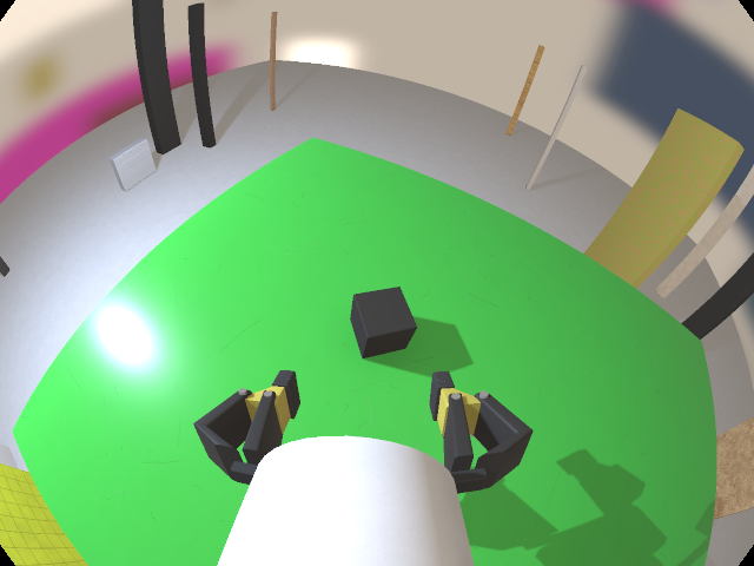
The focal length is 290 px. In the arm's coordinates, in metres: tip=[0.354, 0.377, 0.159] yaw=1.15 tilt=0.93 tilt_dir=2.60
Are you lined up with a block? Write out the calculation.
Block: at (382, 321)
Going straight down, the gripper lands at: (351, 421)
Error right in the image ≈ 0.021 m
Error up in the image ≈ 0.083 m
Image right, in the arm's axes = (cos(yaw), sin(yaw)) = (cos(1.15), sin(1.15)) = (0.408, 0.913)
Image up, in the arm's axes = (-sin(yaw), cos(yaw)) = (-0.913, 0.408)
Move = error right × image right + error up × image up = 0.021 × (0.408, 0.913) + 0.083 × (-0.913, 0.408) = (-0.067, 0.053) m
Target = tip + move = (0.354, 0.377) + (-0.067, 0.053) = (0.287, 0.430) m
Distance to move = √((-0.067)² + 0.053²) = 0.085 m
Lined up (within 0.02 m)? 0.085 ≥ 0.02, so no
